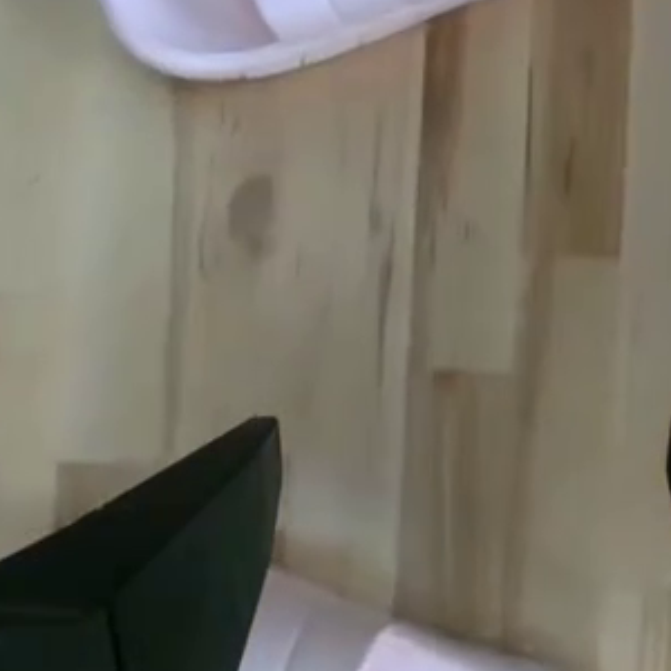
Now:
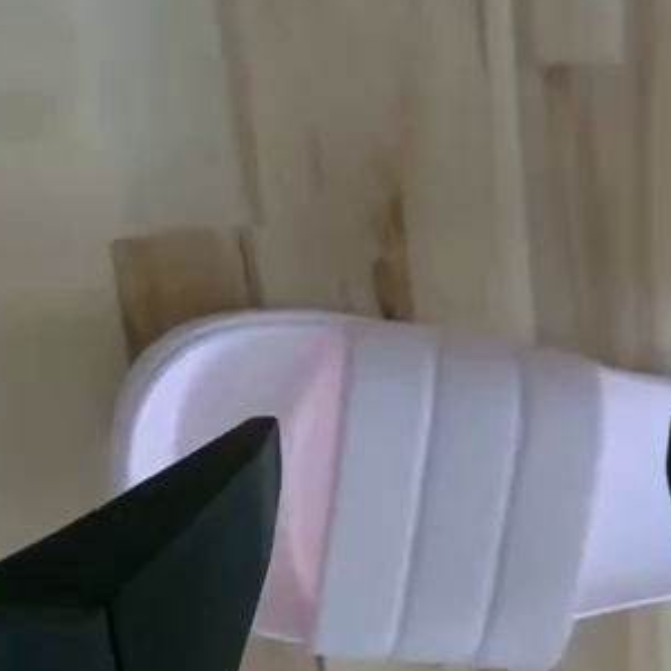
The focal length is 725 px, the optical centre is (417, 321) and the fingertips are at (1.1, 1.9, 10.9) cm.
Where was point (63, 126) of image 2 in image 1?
[48, 379]
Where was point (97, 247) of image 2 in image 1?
[51, 463]
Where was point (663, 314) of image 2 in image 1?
[529, 586]
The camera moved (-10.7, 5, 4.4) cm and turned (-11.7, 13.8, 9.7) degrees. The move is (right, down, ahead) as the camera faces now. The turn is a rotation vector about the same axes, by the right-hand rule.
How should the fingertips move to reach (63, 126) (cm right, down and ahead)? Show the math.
In image 1: (48, 379)
Lens distortion: small
Corrected for the turn = (48, 379) rotated by (11.7, -13.8, -9.7) degrees = (-199, 316)
Parallax in x = -199 - 63 = -262 px
Pixels from centre = -199 - 417 = -616 px
Depth = (focal length * move right - pixels from centre * move ahead) / parallax = (725 * (-10.7) - (-616) * 4.4) / (-262) = (-7757.5 - (-2710.4)) / (-262) = -5047.1 / (-262) = 19.3 cm
Right of the camera = (x - centre x) * depth / focal length = (63 - 417) * 19.3 / 725 = -9.4 cm
Down from the camera = (y - centre y) * depth / focal length = (126 - 321) * 19.3 / 725 = -5.2 cm
From the fingertips = (right, down, depth) - fingertips = (-9.4, -5.2, 19.3) - (1.1, 1.9, 10.9) = (-10.5, -7.1, 8.4) cm
Between the fingers? no
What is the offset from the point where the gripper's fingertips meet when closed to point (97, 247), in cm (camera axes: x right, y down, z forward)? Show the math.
In image 1: (51, 463)
Lens distortion: small
Corrected for the turn = (51, 463) rotated by (11.7, -13.8, -9.7) degrees = (-164, 407)
Parallax in x = -164 - 97 = -261 px
Pixels from centre = -164 - 417 = -581 px
Depth = (focal length * move right - pixels from centre * move ahead) / parallax = (725 * (-10.7) - (-581) * 4.4) / (-261) = (-7757.5 - (-2556.4)) / (-261) = -5201.1 / (-261) = 19.9 cm
Right of the camera = (x - centre x) * depth / focal length = (97 - 417) * 19.9 / 725 = -8.8 cm
Down from the camera = (y - centre y) * depth / focal length = (247 - 321) * 19.9 / 725 = -2.0 cm
From the fingertips = (right, down, depth) - fingertips = (-8.8, -2.0, 19.9) - (1.1, 1.9, 10.9) = (-9.9, -3.9, 9.0) cm
Between the fingers? no
